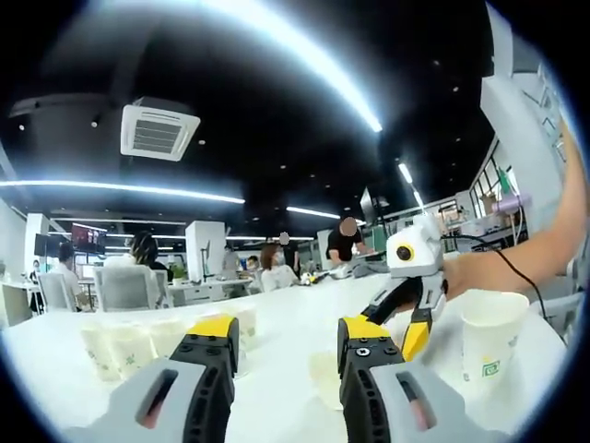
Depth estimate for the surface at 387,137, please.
~2.75m.
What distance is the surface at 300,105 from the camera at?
~2.09m.
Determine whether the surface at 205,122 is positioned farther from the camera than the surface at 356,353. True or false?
True.
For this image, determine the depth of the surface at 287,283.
~1.87m.
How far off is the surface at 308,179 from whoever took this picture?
~3.99m.
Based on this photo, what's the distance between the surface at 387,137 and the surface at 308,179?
~1.85m.
